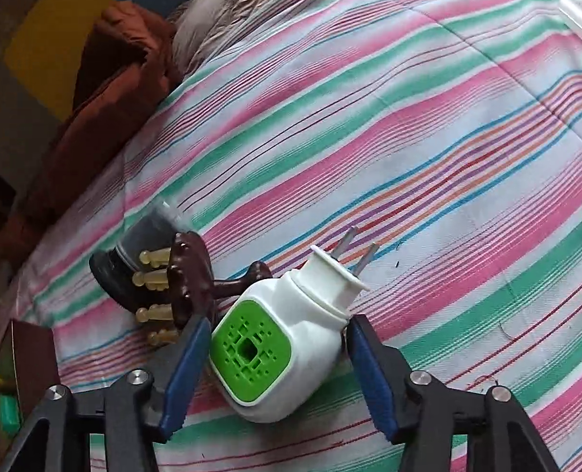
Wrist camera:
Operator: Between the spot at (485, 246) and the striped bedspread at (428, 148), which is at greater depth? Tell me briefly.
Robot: The striped bedspread at (428, 148).
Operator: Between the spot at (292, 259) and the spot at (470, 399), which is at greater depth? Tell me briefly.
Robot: The spot at (292, 259).
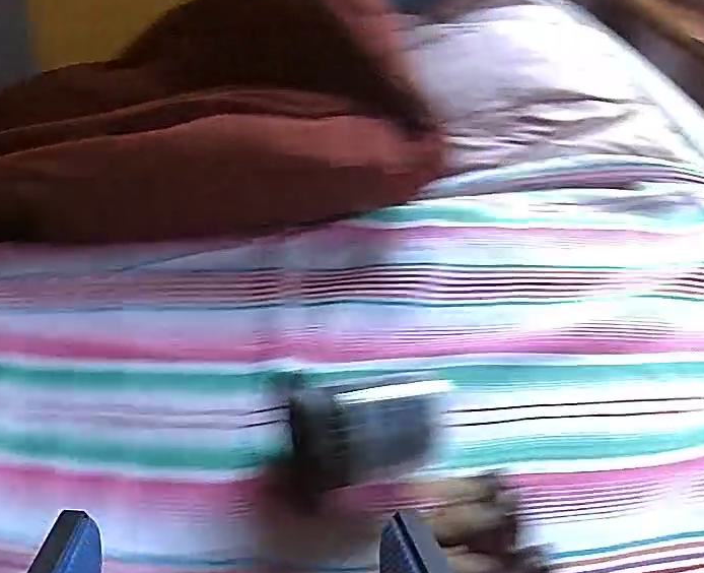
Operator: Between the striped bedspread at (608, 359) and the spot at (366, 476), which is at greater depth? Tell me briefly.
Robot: The striped bedspread at (608, 359).
